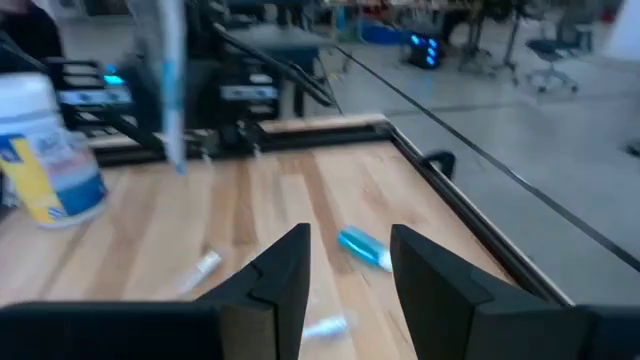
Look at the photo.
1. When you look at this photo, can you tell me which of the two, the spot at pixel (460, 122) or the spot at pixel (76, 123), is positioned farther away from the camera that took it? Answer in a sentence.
Comparing how far the spot at pixel (460, 122) and the spot at pixel (76, 123) are from the camera, the farther is the spot at pixel (460, 122).
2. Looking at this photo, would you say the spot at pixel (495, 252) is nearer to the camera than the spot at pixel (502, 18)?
Yep.
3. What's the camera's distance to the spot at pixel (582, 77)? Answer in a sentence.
The spot at pixel (582, 77) sits 14.1 feet from the camera.
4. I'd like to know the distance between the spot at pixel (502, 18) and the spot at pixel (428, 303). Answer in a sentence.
Measured point to point, the spot at pixel (502, 18) and the spot at pixel (428, 303) are 20.1 feet apart.
